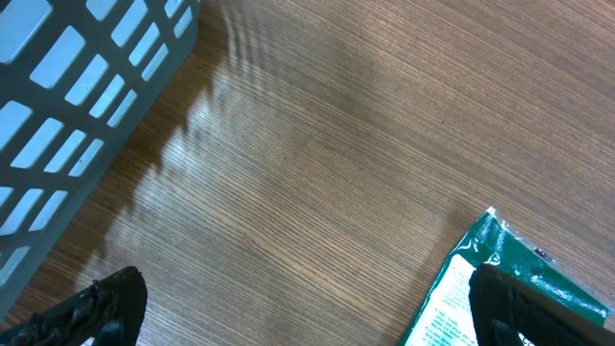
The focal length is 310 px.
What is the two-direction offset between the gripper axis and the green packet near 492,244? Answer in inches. right by 5.8 and down by 3.5
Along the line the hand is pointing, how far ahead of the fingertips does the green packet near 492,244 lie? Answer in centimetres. 12.8
